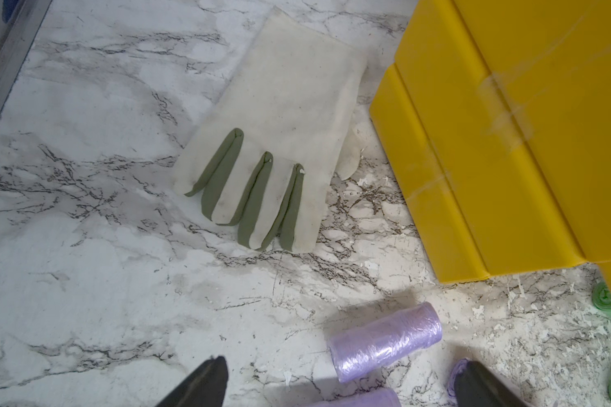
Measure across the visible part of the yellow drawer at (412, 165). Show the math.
Actual size: about 19.6 cm
Edges: (378, 88), (464, 280)
Size in pixels = sqrt((464 - 378)^2 + (280 - 88)^2) = 210 px
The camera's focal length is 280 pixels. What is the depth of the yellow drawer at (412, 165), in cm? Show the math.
Depth = focal length * actual size / size in pixels = 280 * 19.6 / 210 = 26.1 cm
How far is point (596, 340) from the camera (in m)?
0.315
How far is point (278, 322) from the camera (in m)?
0.250
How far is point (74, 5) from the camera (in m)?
0.290
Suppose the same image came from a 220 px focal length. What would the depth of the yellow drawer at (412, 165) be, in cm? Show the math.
Depth = focal length * actual size / size in pixels = 220 * 19.6 / 210 = 20.5 cm
